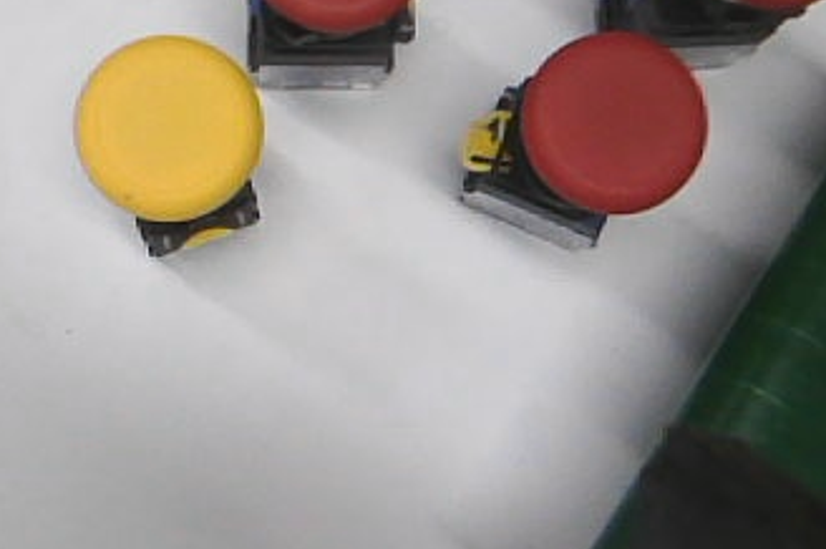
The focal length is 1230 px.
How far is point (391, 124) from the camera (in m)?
0.33
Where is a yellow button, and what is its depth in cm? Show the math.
Pixel: (169, 112)
Edge pixels: (76, 128), (263, 128)
Span in pixels = 263 - 76 = 187 px
True span ≈ 3.7 cm
Depth = focal length · true span / span in pixels = 1230 · 3.7 / 187 = 24.3 cm
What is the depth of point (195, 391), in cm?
31.5
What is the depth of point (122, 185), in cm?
24.6
